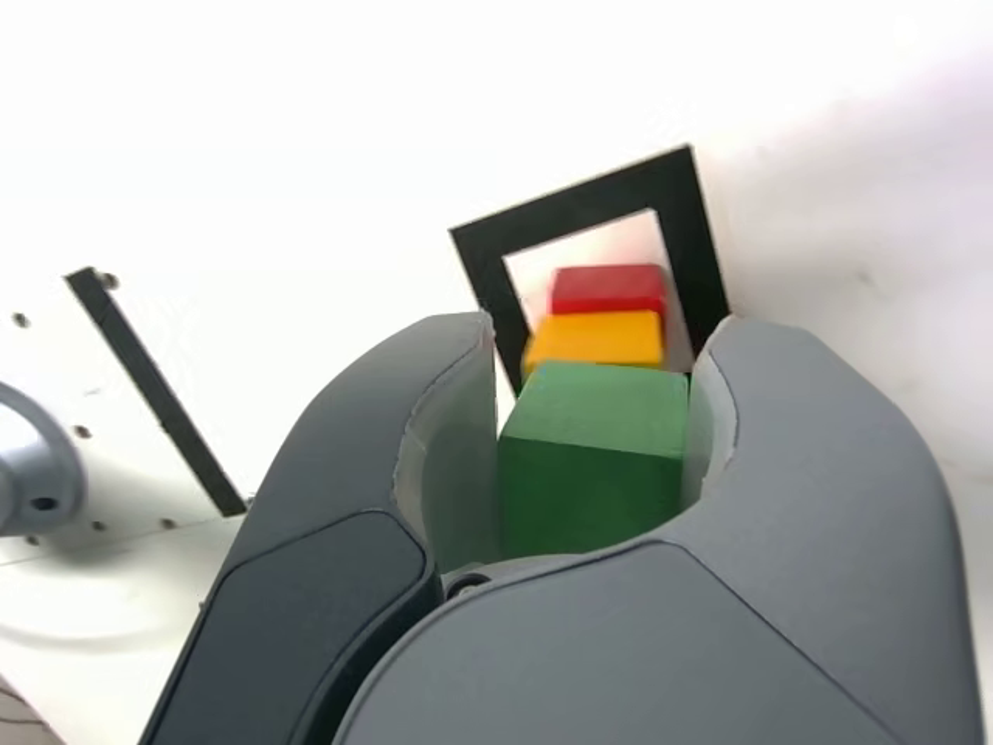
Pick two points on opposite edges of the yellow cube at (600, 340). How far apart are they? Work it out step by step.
Physical size: about 4.3 cm
Opposite edges: (525, 347), (662, 336)
Apparent size = sqrt((662 - 525)^2 + (347 - 336)^2) = 137 px
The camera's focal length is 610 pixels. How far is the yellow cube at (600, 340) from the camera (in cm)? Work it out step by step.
Distance from the camera = focal length * physical size / apparent size = 610 * 4.3 / 137 = 19.1 cm
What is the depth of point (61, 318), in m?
0.302
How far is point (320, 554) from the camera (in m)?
0.071
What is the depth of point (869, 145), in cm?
20.7
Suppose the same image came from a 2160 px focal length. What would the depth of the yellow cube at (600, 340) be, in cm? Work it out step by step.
Distance from the camera = focal length * physical size / apparent size = 2160 * 4.3 / 137 = 67.8 cm
